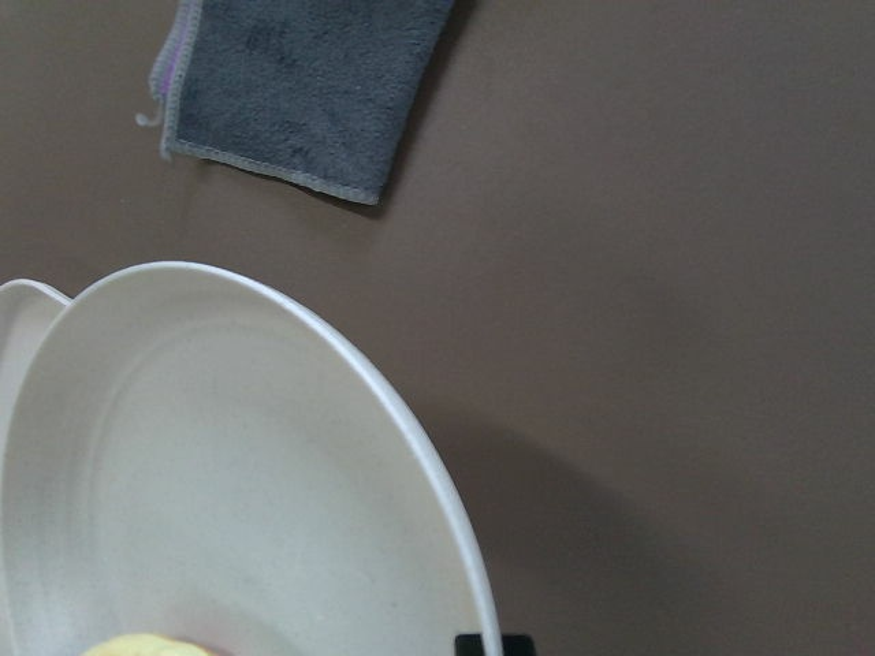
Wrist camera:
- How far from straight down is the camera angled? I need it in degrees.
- Around 20 degrees.
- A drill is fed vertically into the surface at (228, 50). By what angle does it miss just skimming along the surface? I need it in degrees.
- Around 87 degrees.
